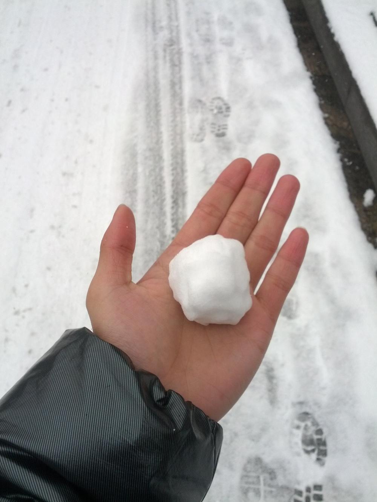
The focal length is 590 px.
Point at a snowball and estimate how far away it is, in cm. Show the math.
Pixel: (211, 281)
Edge pixels: (201, 239), (222, 323)
Apparent size = sqrt((222 - 201)**2 + (323 - 239)**2) = 87 px
Physical size ~ 6.0 cm
Distance from the camera = focal length * physical size / apparent size = 590 * 6.0 / 87 = 40.7 cm
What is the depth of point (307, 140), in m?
0.59
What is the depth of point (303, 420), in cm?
45.7
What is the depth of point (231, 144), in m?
0.59
